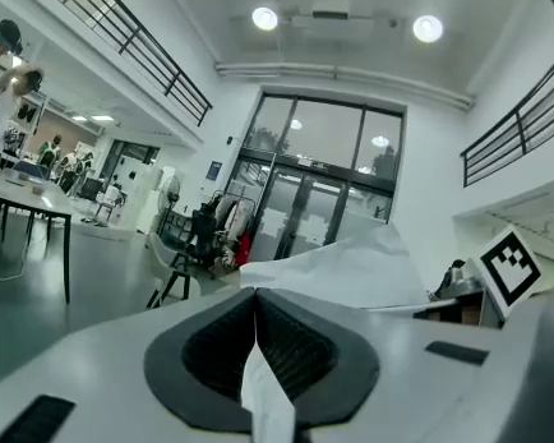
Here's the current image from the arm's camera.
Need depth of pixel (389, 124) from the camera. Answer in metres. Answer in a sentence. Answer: Seen from the camera, pixel (389, 124) lies at a depth of 3.78 m.
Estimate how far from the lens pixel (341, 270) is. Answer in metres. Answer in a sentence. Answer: Pixel (341, 270) appears at a camera distance of 0.22 m.
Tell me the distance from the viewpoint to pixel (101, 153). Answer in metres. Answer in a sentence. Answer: Pixel (101, 153) lies at roughly 4.69 m from the camera.
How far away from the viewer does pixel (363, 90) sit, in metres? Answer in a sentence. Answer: From the viewpoint of this photo, pixel (363, 90) is 3.60 m away.
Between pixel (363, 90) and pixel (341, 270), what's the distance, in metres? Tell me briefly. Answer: Straight-line distance, pixel (363, 90) to pixel (341, 270): 4.87 m.
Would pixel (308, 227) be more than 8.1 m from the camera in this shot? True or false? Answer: false
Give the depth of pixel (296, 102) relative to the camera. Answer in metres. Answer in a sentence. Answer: The camera is separated from pixel (296, 102) by 4.26 m.
